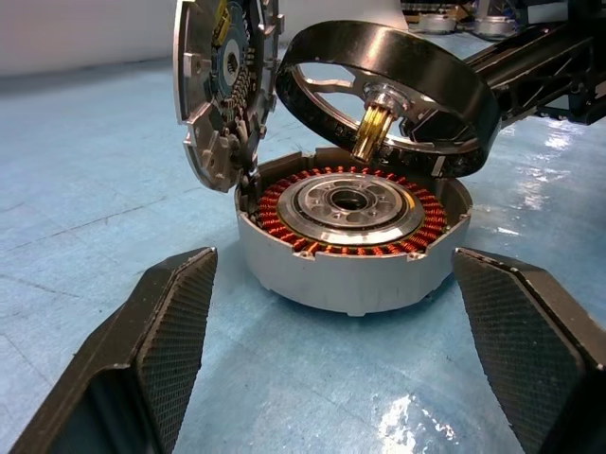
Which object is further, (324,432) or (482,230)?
(482,230)

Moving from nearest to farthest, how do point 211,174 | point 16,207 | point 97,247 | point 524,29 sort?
point 211,174
point 524,29
point 97,247
point 16,207

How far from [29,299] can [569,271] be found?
22.2 cm

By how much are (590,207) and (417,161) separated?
0.118m

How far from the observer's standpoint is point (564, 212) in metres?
0.203

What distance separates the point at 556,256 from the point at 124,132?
0.308 meters

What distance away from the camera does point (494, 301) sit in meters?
0.081

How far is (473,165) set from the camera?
15.1 cm

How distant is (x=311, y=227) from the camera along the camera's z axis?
5.44 inches

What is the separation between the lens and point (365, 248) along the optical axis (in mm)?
129

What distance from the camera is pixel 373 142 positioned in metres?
0.144

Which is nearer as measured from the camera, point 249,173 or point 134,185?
point 249,173

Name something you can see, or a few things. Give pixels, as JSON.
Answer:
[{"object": "motor housing", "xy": [352, 249]}]

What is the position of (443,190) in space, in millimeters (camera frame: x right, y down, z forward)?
(61, -17, 161)

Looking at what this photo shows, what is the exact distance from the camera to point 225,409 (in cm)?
10.6

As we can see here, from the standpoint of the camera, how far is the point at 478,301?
89mm

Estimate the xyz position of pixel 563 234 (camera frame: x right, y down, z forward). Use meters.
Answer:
(0.131, 0.002, 0.185)

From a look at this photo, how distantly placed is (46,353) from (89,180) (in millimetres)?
139
